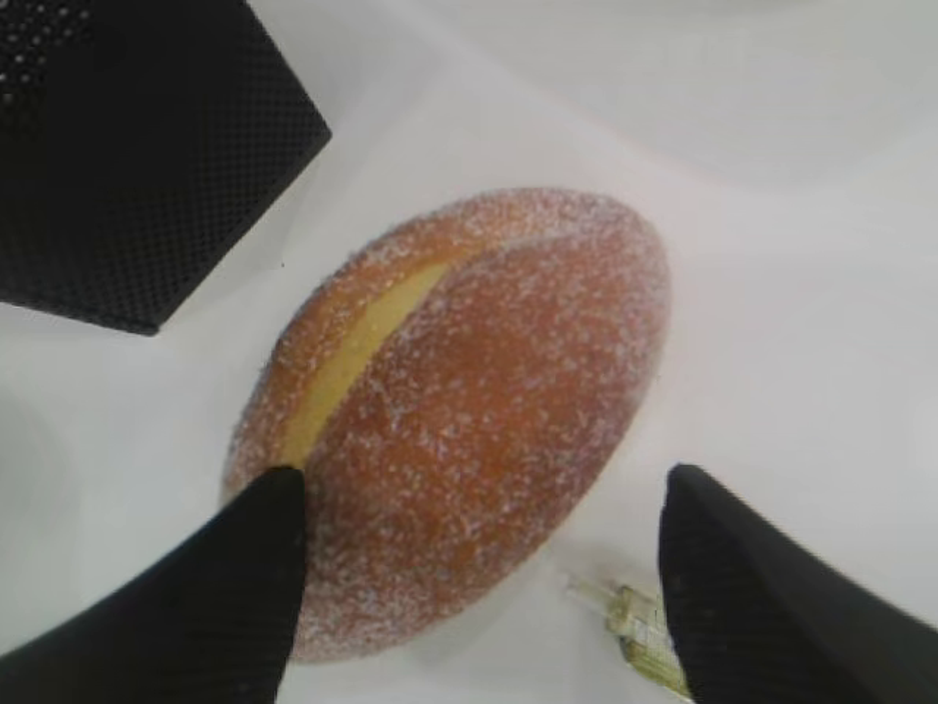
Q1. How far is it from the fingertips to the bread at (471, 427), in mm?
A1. 18 millimeters

